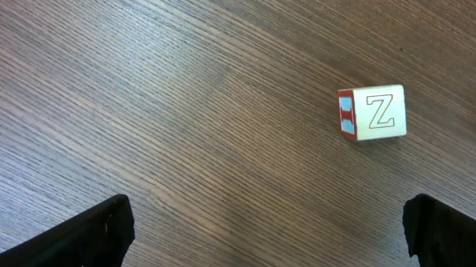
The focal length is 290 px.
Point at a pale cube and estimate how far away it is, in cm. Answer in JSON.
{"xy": [372, 105], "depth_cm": 16.3}
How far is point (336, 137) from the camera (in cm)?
19.4
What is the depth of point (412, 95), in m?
0.20
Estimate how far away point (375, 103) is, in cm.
16.3
